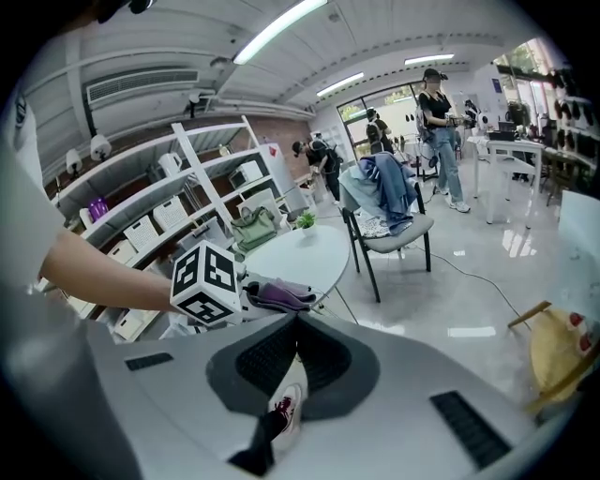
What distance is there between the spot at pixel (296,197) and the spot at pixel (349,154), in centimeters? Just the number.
332.4

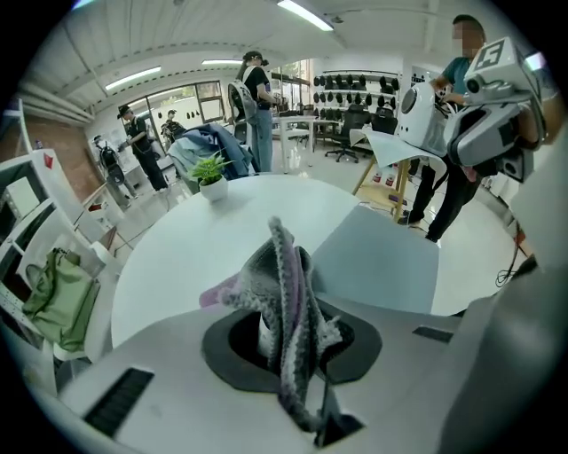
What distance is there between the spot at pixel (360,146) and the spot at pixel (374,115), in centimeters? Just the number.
85.9

